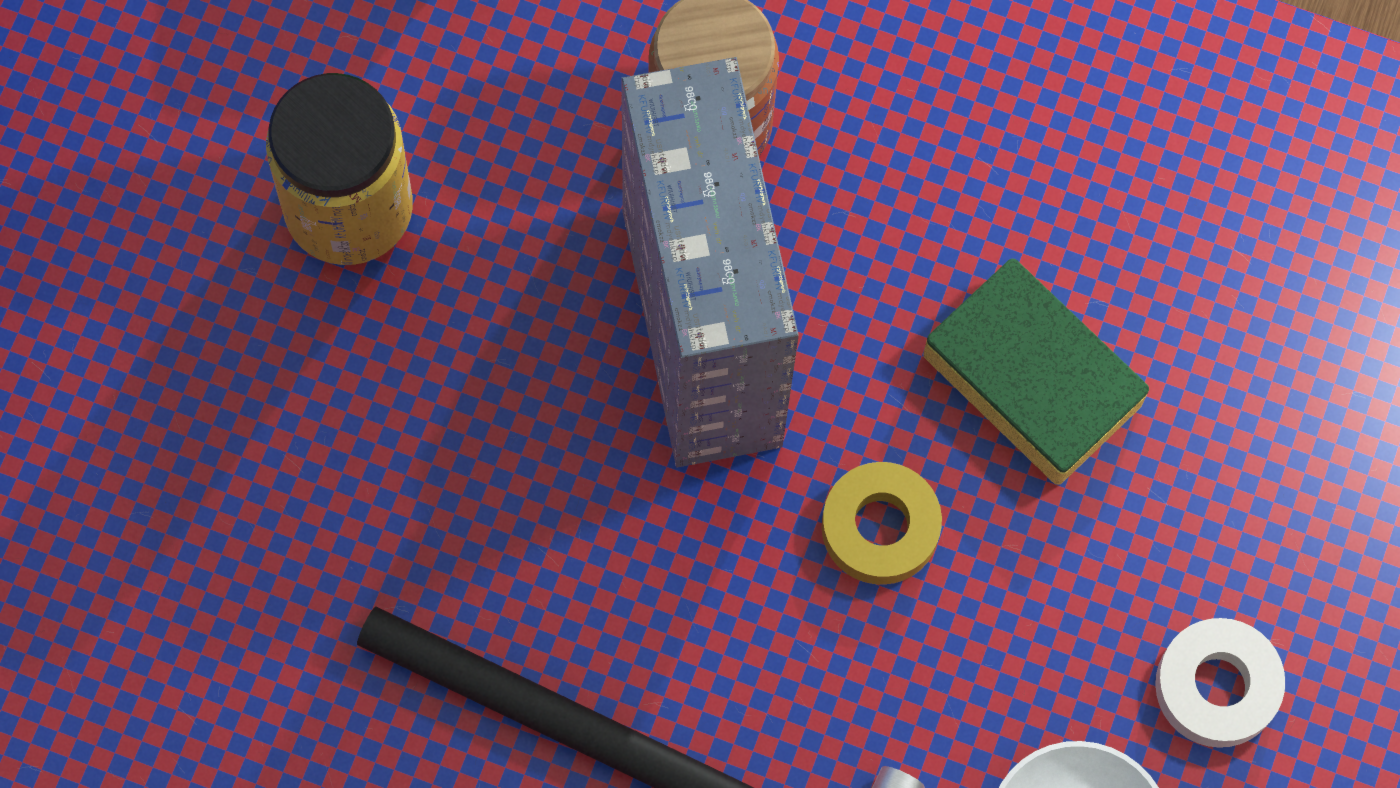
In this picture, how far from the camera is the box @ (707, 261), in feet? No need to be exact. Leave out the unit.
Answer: 6
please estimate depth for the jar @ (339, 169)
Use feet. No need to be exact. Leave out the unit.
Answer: 6
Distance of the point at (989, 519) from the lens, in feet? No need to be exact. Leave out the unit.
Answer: 7
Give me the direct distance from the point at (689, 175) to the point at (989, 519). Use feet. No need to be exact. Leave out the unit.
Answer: 1
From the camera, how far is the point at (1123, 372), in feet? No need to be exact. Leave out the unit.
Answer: 7
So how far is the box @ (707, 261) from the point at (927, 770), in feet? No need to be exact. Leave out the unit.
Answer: 1
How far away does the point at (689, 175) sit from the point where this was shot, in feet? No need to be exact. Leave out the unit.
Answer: 6
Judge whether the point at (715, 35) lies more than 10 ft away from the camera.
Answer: no
